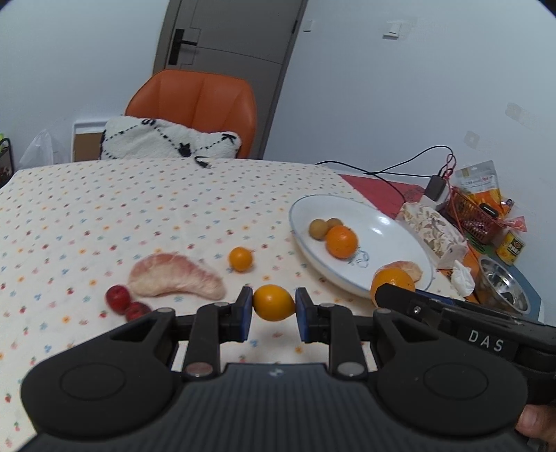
### depth from camera for the mandarin at pixel x=341, y=241
Say it as you would aloud.
thirty-one centimetres

### From the camera's viewpoint, is the point at x=179, y=85 closer in than the white plate at pixel x=382, y=223? True or false?
false

### Tell me the distance from the viewpoint to the red basket at pixel x=474, y=211. Say it as you would aloud.
sixty centimetres

### Relative to the camera, is the orange chair at pixel x=195, y=104 farther off than the patterned tissue box at pixel x=432, y=229? True or false?
true

### Tell me the distance from the camera to the small orange kumquat at pixel x=273, y=302. Say it as you would aloud.
fourteen centimetres

### For the log: distance between the white plate at pixel x=382, y=223 and the orange chair at pixel x=195, y=104? Say it as you would aloud.
seventy-nine centimetres

### Is the point at x=450, y=134 nearer than 40 centimetres to the camera or not? True or false?
false

### Which is further off, the point at x=129, y=112 or the point at x=293, y=174?
the point at x=129, y=112

